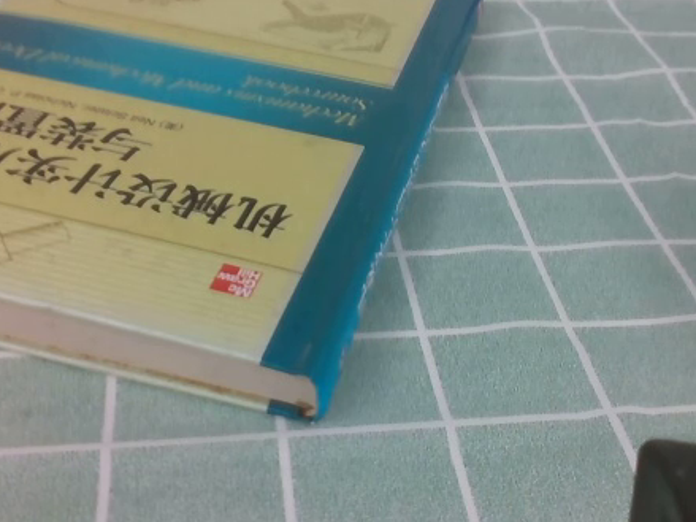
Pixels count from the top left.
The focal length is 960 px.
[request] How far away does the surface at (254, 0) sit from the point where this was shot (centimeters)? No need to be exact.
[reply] 43 centimeters
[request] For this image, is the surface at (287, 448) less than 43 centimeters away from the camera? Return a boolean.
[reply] true
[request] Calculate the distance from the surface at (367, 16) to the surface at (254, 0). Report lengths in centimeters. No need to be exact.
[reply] 5 centimeters
